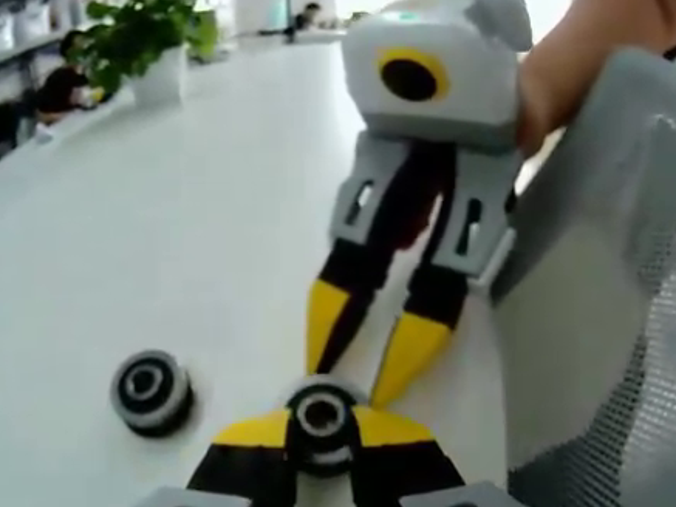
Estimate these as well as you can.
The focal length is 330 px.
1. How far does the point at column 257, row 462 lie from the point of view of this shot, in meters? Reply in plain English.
Seen from the camera, the point at column 257, row 462 lies at a depth of 0.069 m.
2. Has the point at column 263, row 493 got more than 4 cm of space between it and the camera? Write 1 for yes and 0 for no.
1
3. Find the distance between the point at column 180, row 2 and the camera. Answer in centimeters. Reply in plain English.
The range from the camera to the point at column 180, row 2 is 49.6 cm.
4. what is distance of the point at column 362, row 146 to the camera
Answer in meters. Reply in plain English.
The depth of the point at column 362, row 146 is 0.159 m.
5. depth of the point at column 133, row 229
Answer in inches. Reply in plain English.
The z-distance from the camera to the point at column 133, row 229 is 9.9 in.
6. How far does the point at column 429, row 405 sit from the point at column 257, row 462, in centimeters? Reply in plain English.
Going straight from the point at column 257, row 462 to the point at column 429, row 405 covers 10.0 cm.
